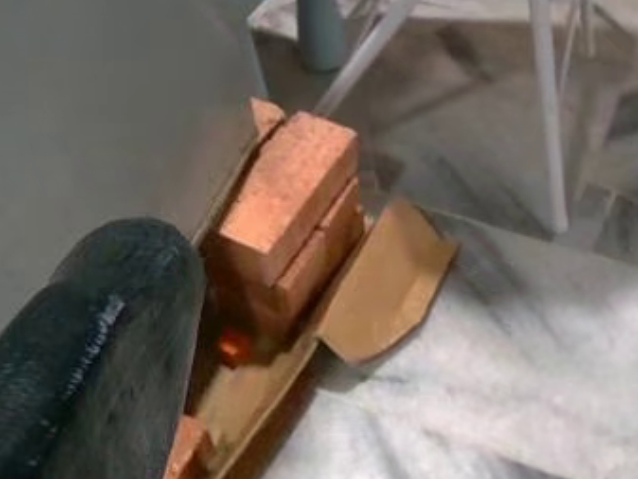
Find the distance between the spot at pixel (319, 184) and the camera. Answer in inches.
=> 34.6 inches
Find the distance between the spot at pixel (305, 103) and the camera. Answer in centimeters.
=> 123.3 centimeters
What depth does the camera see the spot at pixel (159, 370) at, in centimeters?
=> 8.8 centimeters
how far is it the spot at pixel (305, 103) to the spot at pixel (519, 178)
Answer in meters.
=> 0.362 meters
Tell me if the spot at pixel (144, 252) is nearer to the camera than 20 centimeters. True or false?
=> true
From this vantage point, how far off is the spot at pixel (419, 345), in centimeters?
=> 95.7 centimeters
